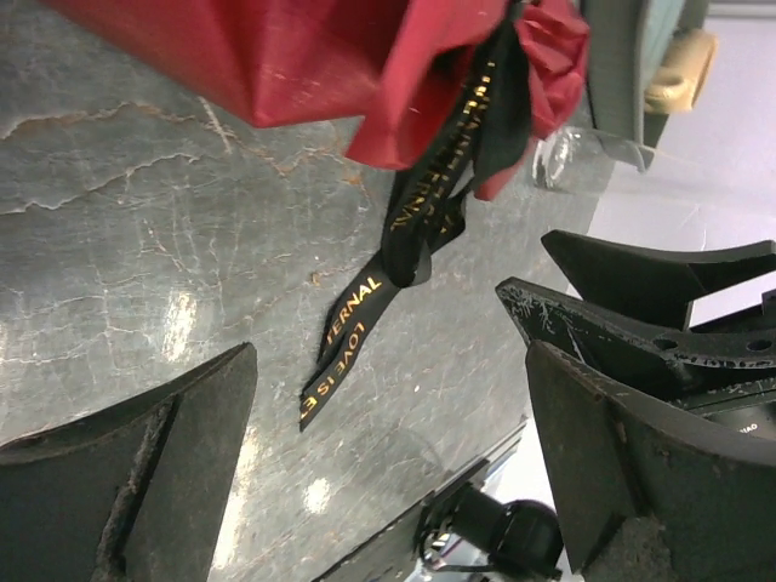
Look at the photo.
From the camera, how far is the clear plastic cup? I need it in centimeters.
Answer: About 48.9 centimeters
